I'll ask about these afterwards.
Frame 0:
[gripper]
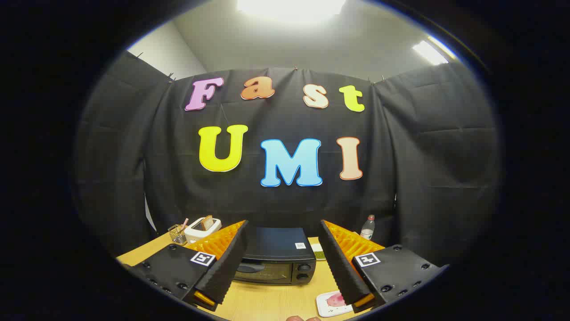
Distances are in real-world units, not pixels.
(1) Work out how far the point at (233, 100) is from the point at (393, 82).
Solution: 125.2 centimeters
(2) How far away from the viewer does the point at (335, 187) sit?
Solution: 81.7 centimeters
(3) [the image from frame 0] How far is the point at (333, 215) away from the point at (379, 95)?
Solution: 112.5 centimeters
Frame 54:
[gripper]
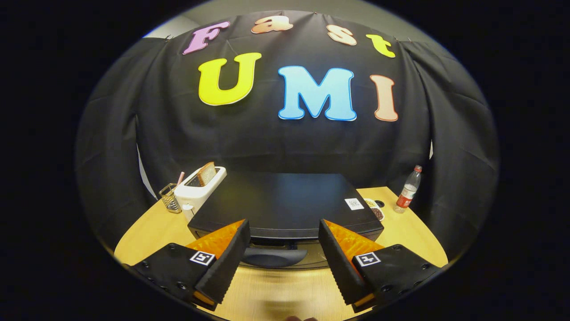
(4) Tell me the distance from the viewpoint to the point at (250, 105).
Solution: 54.4 centimeters
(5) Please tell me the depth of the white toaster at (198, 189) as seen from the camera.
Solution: 31.8 centimeters
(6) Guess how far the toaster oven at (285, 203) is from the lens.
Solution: 25.8 centimeters
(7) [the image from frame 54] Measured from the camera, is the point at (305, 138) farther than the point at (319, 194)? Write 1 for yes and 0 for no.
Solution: 1
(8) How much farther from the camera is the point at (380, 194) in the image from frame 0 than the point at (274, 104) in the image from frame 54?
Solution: 25.0 centimeters
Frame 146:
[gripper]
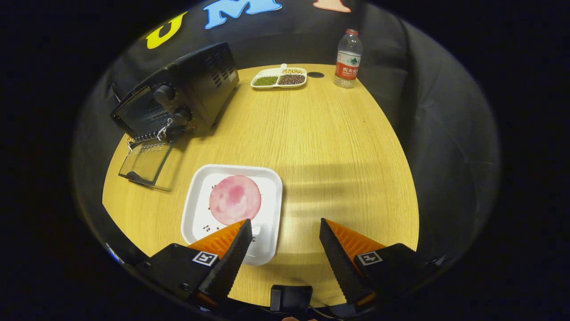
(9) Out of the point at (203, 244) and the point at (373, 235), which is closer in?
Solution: The point at (203, 244)
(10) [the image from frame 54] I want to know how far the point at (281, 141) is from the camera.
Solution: 60.3 centimeters
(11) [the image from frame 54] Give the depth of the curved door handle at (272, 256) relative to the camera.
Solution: 12.0 centimeters
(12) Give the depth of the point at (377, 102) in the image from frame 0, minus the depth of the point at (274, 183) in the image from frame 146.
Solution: 68.7 centimeters
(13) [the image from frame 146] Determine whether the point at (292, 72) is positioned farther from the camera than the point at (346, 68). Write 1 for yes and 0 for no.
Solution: 1
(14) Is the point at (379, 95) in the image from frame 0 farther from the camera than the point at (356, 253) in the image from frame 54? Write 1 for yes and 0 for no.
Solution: 1
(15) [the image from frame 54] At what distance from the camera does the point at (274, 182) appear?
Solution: 33.9 centimeters
